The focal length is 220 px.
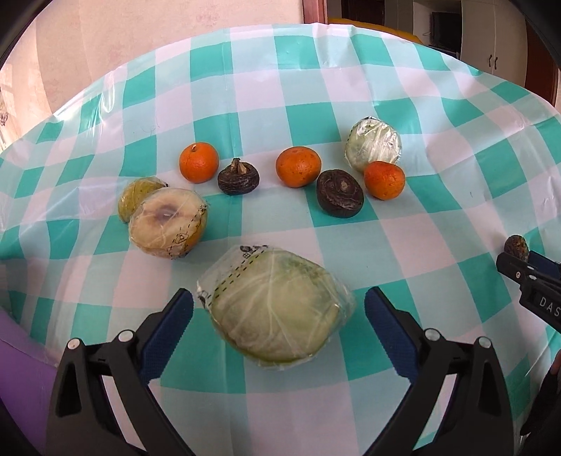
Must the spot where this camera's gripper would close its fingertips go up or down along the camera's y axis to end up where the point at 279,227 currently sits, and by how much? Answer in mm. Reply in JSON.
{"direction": "up", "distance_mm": 38}

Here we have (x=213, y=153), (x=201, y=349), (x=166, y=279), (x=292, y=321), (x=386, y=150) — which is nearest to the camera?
(x=292, y=321)

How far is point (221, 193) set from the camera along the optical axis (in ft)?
0.672

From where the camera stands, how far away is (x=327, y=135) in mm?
229

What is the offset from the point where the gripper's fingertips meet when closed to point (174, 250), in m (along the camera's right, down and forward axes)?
(-0.072, -0.021, 0.006)

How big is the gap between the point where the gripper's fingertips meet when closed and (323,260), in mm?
38

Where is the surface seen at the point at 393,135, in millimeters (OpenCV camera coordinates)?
(115, -97, 182)

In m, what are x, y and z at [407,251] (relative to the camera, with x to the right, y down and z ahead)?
(0.099, 0.016, 0.146)

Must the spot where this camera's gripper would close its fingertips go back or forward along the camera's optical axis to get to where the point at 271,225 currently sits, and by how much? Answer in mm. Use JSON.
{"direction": "forward", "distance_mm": 43}

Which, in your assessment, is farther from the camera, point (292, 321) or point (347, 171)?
point (347, 171)

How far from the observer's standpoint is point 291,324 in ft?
0.286

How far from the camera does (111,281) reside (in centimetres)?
14.6

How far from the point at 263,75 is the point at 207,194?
6.52 inches

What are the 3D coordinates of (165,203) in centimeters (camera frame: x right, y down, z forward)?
(-9.0, -2.1, 15.3)

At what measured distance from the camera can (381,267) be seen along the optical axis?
0.141m

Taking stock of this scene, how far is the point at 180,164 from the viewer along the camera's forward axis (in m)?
0.201

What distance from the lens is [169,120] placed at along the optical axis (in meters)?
0.224

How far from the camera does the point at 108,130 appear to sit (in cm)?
21.9

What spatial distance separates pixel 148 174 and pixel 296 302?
248 mm

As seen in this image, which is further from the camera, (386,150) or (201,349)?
(386,150)

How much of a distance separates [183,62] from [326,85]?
19.3 centimetres

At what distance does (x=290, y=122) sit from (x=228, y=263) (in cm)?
19.2

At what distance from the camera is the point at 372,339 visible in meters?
0.109

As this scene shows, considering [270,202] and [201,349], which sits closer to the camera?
[201,349]

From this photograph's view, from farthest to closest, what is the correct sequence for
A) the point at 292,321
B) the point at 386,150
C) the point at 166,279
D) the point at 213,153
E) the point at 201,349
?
the point at 213,153, the point at 386,150, the point at 166,279, the point at 201,349, the point at 292,321

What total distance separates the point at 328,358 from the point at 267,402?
0.043 metres

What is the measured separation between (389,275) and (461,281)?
0.223ft
